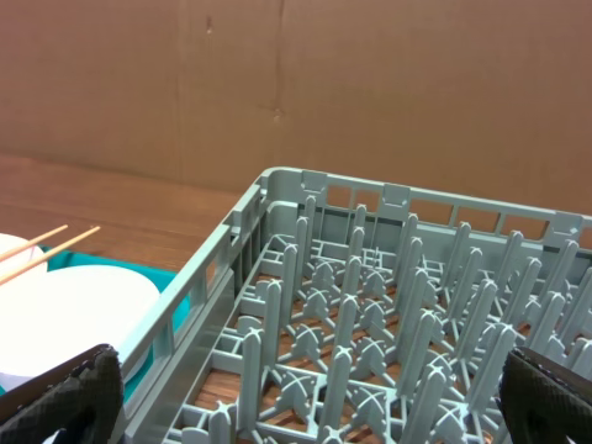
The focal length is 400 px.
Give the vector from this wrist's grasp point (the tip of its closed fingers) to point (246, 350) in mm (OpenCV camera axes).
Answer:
(-32, 39, 136)

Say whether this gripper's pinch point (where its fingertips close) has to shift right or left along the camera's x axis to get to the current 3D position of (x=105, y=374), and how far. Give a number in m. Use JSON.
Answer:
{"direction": "left", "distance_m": 0.045}

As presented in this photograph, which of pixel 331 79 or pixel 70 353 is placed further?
pixel 331 79

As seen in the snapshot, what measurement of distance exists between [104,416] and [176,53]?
57.4cm

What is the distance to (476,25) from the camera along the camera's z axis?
48.6 centimetres

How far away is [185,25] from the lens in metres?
0.555

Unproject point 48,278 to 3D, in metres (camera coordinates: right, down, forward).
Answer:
(-0.197, 0.045, 0.325)

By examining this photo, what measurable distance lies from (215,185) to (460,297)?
1.362 feet

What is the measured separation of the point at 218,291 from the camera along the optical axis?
31.6 cm

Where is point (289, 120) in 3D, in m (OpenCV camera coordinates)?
(-0.009, -0.148, 0.582)

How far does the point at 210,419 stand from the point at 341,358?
88 millimetres

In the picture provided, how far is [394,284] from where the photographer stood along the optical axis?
43.9 cm

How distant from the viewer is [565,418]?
0.071m

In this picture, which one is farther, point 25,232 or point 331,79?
point 331,79

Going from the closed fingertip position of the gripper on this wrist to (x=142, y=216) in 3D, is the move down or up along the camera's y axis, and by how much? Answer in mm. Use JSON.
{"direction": "up", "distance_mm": 42}

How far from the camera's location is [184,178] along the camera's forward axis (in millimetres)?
654

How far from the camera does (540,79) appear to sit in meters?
0.496

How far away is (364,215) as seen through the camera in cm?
44.8

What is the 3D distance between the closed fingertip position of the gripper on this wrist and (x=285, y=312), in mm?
262

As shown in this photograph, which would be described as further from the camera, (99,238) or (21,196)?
(21,196)

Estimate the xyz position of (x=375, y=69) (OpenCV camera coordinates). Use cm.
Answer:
(10.7, -20.4, 53.0)

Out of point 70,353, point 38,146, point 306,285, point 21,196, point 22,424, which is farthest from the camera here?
point 38,146

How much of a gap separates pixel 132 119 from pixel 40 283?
379 millimetres

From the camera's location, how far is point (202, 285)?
282 millimetres

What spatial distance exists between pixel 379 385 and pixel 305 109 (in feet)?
1.281

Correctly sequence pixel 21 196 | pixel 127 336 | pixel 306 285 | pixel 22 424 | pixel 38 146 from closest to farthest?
pixel 22 424
pixel 127 336
pixel 306 285
pixel 21 196
pixel 38 146

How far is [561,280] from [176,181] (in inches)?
21.65
